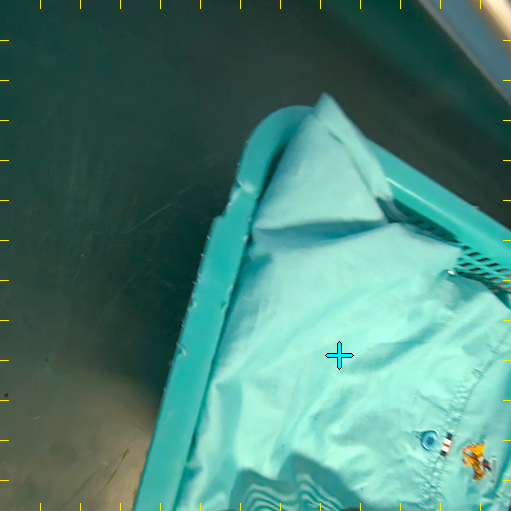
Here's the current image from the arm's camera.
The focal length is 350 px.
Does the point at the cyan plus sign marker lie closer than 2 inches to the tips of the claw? No
